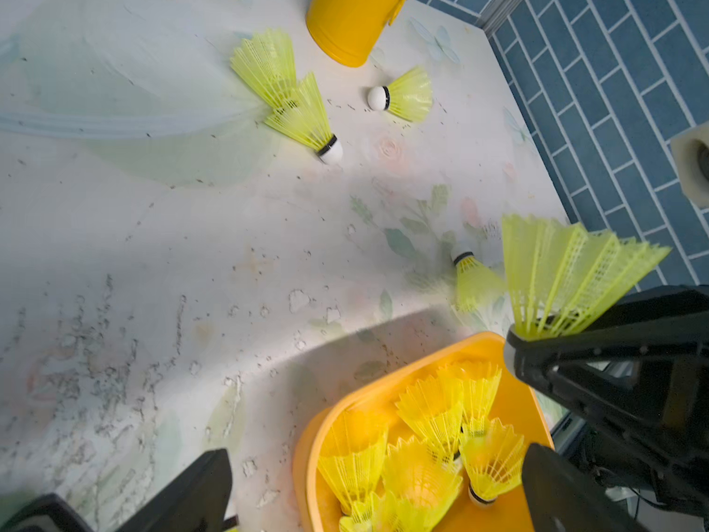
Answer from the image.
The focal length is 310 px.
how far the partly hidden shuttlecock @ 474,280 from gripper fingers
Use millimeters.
308 millimeters
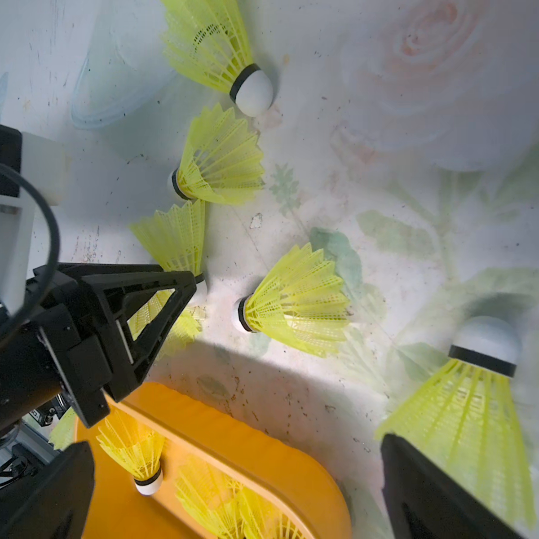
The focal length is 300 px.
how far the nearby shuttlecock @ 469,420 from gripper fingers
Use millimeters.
119 millimeters
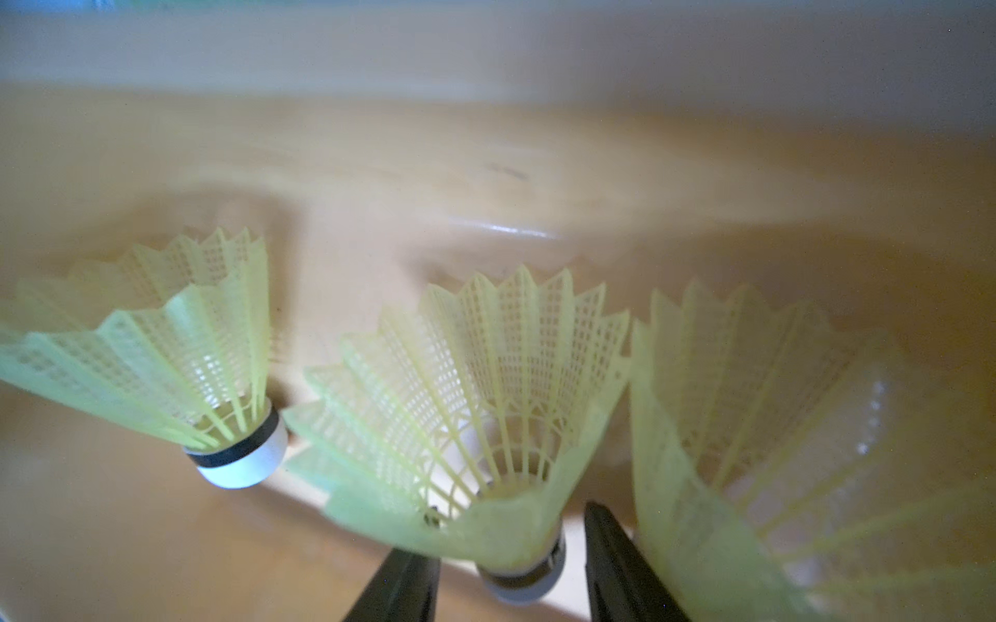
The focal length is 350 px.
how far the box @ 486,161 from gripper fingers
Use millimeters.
86 millimeters
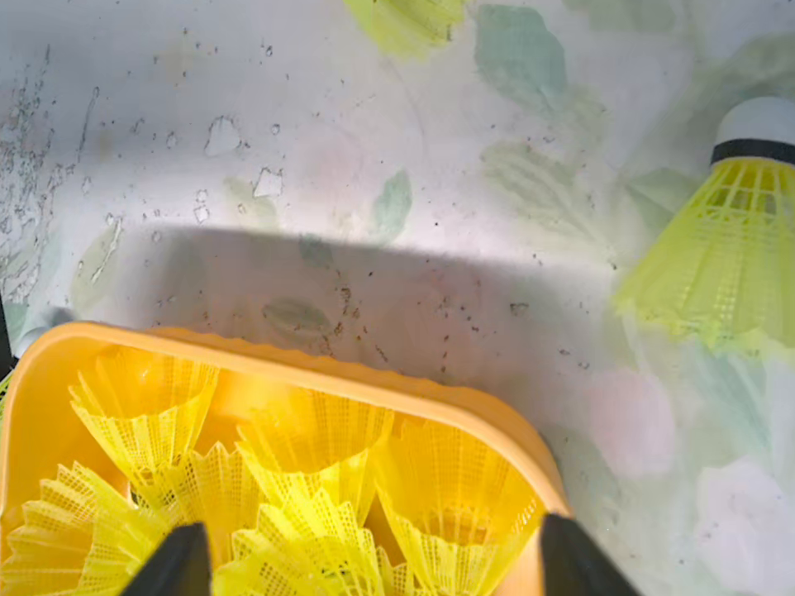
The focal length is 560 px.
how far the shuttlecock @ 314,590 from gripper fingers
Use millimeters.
138 millimeters
